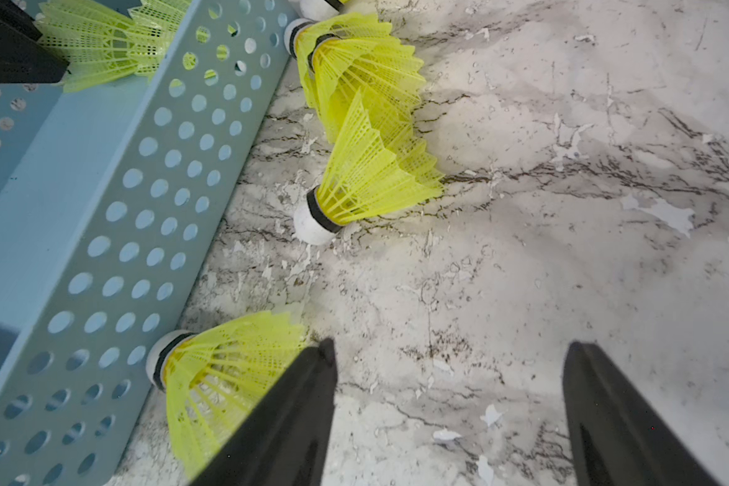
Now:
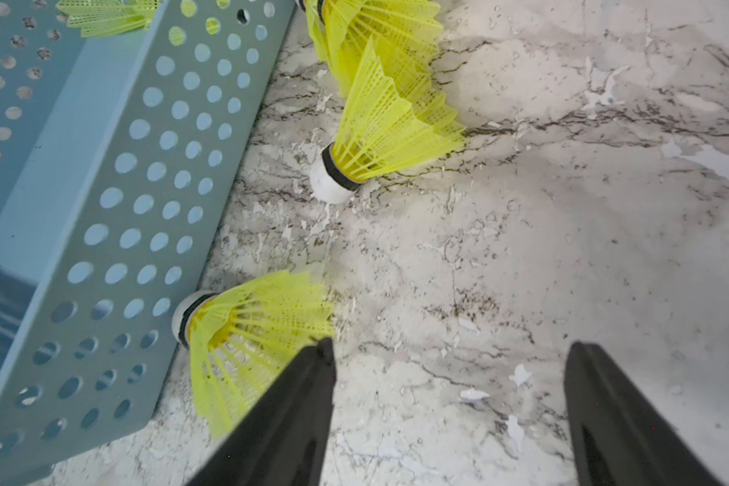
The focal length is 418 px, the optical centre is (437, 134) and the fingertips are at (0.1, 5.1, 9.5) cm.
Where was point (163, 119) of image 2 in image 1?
[156, 168]
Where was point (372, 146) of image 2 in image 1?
[357, 192]
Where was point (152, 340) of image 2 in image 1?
[124, 389]
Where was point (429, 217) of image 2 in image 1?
[407, 260]
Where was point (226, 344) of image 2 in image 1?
[200, 385]
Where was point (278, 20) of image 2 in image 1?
[272, 71]
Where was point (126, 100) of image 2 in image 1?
[124, 151]
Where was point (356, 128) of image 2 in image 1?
[341, 174]
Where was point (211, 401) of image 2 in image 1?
[184, 443]
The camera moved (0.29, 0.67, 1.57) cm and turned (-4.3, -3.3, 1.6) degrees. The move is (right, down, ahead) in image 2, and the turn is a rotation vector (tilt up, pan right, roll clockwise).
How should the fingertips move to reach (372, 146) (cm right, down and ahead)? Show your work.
In image 1: (357, 192)
Lens distortion: small, but non-square pixels can throw off triangulation
Estimated depth ≈ 19.1 cm
Right of the camera = (x - centre x) · depth / focal length = (372 - 437) · 19.1 / 418 = -3.0 cm
Down from the camera = (y - centre y) · depth / focal length = (146 - 134) · 19.1 / 418 = 0.5 cm
Offset = (right, down, depth) - fingertips = (-3.0, 0.5, 19.1) - (0.1, 5.1, 9.5) = (-3.1, -4.6, 9.6) cm
Between the fingers? no
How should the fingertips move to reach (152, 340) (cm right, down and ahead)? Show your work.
In image 1: (124, 389)
Lens distortion: small
With the camera's turn undone = (124, 389) rotated by (4.3, 3.3, -1.6) degrees = (178, 347)
Shift in x = 178 - 152 = 26 px
Pixels from centre = 178 - 437 = -259 px
Depth = (focal length · move right - pixels from centre · move ahead) / shift = (418 · 0.29 - (-259) · 1.57) / 26 = (121.22 - (-406.63)) / 26 = 527.85 / 26 = 20.3 cm
Right of the camera ≈ -13.9 cm
Down from the camera ≈ 9.3 cm
Offset = (right, down, depth) - fingertips = (-13.9, 9.3, 20.3) - (0.1, 5.1, 9.5) = (-14.0, 4.2, 10.8) cm
Between the fingers? no
